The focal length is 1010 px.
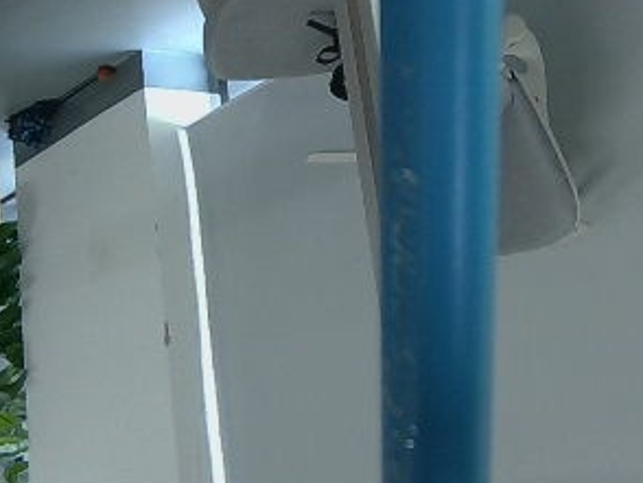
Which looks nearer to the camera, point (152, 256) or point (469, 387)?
point (469, 387)

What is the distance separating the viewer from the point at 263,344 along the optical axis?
274.7 centimetres

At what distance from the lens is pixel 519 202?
1.860 metres

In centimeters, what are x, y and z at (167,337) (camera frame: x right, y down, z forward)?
(-43.9, 27.1, 294.2)

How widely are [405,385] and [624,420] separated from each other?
1944 mm

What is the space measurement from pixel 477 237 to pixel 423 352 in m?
0.014

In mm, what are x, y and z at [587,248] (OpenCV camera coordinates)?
(523, 12, 1990)

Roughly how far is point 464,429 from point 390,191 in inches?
1.14

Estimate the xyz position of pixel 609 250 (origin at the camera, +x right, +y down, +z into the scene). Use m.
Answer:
(0.557, 0.016, 1.957)

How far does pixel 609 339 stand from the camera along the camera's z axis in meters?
1.965

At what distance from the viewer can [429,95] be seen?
103 mm

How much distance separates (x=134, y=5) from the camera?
2.778 m

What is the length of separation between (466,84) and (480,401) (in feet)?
0.123

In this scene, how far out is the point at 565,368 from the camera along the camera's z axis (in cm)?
203.8

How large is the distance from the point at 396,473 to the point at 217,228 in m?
2.808

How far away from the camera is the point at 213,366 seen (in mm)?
2930

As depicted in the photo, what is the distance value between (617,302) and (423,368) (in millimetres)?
1917

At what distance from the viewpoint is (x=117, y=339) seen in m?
3.161

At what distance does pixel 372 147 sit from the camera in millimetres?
573
